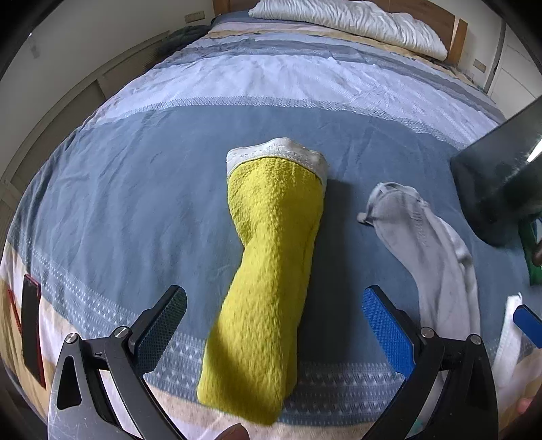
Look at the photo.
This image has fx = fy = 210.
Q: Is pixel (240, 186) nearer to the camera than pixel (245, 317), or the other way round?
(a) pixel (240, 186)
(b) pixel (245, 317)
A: b
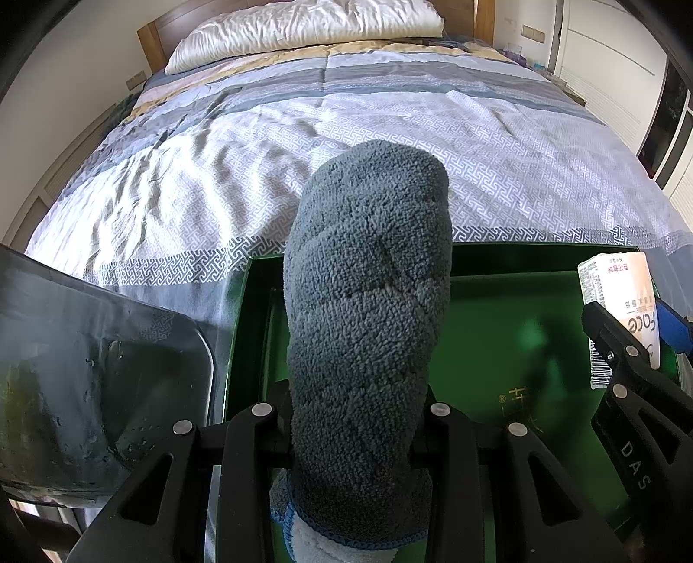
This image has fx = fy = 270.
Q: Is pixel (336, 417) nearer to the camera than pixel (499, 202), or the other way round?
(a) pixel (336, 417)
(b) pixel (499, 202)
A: a
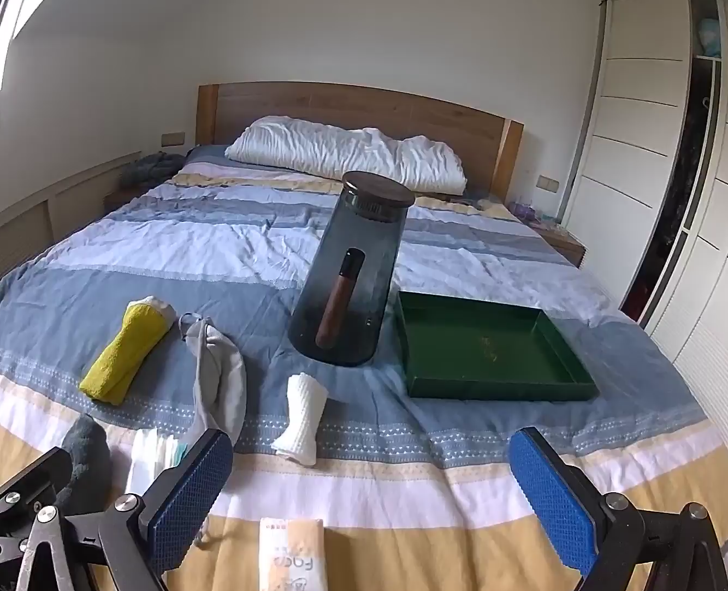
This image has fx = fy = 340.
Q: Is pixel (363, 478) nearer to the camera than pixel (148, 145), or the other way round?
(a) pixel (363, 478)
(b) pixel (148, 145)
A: a
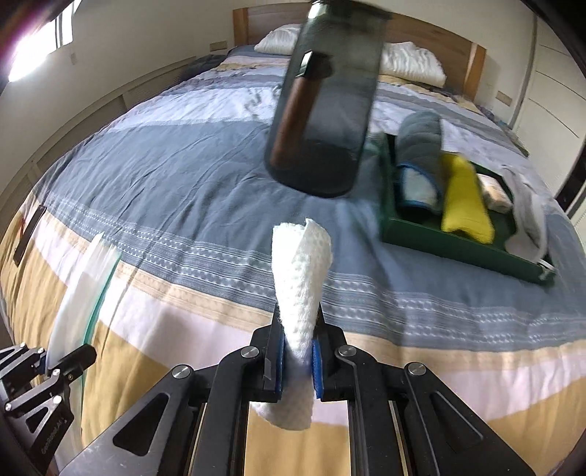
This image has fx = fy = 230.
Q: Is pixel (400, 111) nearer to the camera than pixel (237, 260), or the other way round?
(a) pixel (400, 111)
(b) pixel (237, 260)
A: b
